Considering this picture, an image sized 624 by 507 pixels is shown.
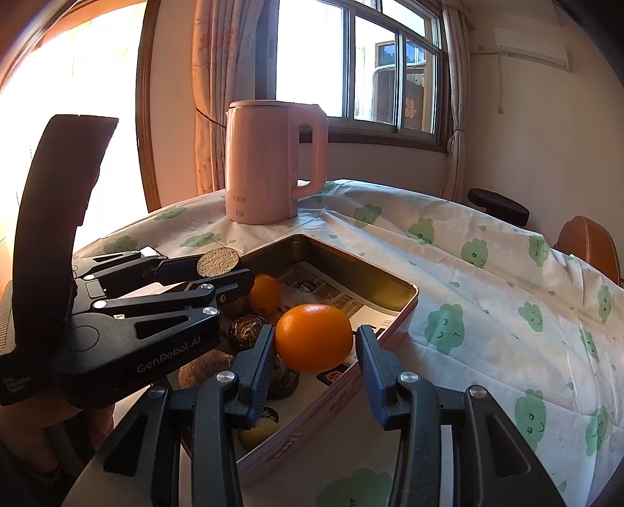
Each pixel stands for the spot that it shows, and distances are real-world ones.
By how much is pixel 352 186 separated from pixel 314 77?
111.3 centimetres

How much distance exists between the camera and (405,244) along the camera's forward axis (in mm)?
330

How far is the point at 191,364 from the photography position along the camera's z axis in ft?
0.388

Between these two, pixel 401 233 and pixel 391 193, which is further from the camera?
pixel 391 193

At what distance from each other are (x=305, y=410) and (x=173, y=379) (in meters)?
0.112

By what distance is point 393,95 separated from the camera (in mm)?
1382

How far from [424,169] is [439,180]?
300mm

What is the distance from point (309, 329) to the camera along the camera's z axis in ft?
0.344

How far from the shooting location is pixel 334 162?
1.278m

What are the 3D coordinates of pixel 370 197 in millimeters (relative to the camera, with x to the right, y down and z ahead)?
(99, -126, 401)

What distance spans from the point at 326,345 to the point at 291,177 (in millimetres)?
348

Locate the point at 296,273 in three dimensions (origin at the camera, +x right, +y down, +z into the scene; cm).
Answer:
(-2.1, 0.5, 26.9)

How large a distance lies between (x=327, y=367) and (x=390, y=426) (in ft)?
0.157

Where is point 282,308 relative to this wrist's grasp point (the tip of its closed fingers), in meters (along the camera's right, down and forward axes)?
(-0.031, 0.001, 0.096)

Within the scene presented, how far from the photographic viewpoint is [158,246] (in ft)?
1.092

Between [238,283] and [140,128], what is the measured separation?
101.6cm

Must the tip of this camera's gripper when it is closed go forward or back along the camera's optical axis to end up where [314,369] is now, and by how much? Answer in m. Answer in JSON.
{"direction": "back", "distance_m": 0.025}

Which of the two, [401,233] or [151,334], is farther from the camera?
[401,233]

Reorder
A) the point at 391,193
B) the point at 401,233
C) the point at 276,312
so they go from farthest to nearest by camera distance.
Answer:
the point at 391,193 → the point at 401,233 → the point at 276,312

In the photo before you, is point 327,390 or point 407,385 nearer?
point 407,385

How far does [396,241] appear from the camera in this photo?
0.336 m

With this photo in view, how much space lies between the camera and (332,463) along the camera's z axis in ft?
0.358

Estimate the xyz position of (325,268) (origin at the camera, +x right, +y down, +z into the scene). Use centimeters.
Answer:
(1.2, 0.0, 26.3)

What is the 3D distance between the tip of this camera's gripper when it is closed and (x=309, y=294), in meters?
0.115

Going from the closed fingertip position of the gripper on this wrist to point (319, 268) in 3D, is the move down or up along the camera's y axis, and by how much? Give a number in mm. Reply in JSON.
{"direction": "up", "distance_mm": 37}

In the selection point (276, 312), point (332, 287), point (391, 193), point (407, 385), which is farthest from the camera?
point (391, 193)

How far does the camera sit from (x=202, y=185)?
2.903 ft
